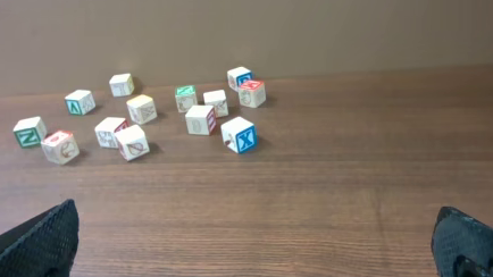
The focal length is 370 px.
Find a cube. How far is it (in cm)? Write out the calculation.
Pixel: (237, 129)
Opposite edges: (232, 119), (247, 150)
Size in pixels = sqrt((247 - 232)^2 + (150 - 119)^2) = 34 px
Real size ≈ 4.2 cm
Distance from the camera = focal length * real size / size in pixels = 370 * 4.2 / 34 = 45.7 cm
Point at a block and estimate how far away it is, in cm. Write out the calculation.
Pixel: (30, 128)
Opposite edges: (27, 118), (33, 146)
Size in pixels = sqrt((33 - 27)^2 + (146 - 118)^2) = 29 px
Real size ≈ 4.0 cm
Distance from the camera = focal length * real size / size in pixels = 370 * 4.0 / 29 = 51.0 cm
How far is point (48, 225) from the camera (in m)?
0.082
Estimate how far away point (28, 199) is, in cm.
41.5
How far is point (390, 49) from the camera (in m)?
0.606
